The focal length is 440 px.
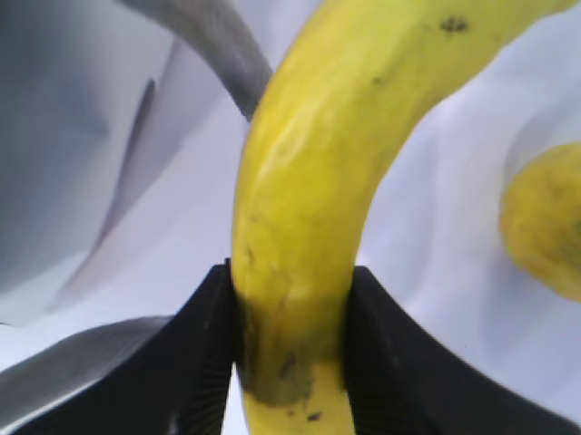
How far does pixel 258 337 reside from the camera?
100 millimetres

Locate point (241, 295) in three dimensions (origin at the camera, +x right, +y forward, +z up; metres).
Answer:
(-0.011, 0.100, -0.021)

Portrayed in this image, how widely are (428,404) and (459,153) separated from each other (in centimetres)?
20.1

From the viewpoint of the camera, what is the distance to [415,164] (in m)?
0.24

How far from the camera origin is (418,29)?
0.256ft

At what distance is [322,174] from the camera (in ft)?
0.28

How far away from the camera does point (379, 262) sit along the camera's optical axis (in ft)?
0.81

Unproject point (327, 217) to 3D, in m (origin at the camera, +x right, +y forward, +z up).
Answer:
(0.007, 0.090, -0.003)

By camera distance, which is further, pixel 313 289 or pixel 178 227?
pixel 178 227

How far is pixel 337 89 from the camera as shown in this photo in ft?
0.27

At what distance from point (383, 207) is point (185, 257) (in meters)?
0.12

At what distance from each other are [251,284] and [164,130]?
0.18 m

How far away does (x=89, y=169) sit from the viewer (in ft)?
0.86

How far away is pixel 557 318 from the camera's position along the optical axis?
242 millimetres

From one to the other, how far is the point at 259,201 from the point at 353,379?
1.87 inches

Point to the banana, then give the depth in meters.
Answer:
(310, 181), 0.087 meters

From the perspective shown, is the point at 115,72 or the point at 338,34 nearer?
the point at 338,34
